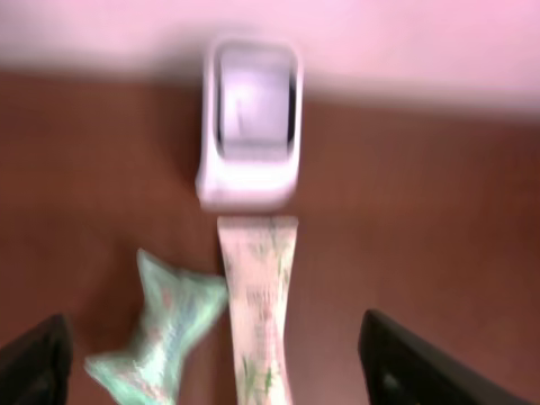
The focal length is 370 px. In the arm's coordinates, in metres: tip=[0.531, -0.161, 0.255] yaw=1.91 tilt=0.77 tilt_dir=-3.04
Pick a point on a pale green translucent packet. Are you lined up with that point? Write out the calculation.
Pale green translucent packet: pixel (138, 371)
Where the gripper would land, going straight down: (158, 316)
Gap right in the image ~ -0.013 m
Gap up in the image ~ -0.040 m
Image right, in the arm's axes = (cos(yaw), sin(yaw)) = (cos(1.91), sin(1.91)) = (-0.333, 0.943)
Image up, in the arm's axes = (-sin(yaw), cos(yaw)) = (-0.943, -0.333)
Move = gap right * image right + gap up * image up = -0.013 * (-0.333, 0.943) + (-0.040) * (-0.943, -0.333) = (0.042, 0.001) m
Target = tip + move = (0.531, -0.161) + (0.042, 0.001) = (0.573, -0.160) m
Length of the move = sqrt(0.042**2 + 0.001**2) = 0.042 m
Lined up (within 0.02 m)? 0.042 >= 0.02, so no
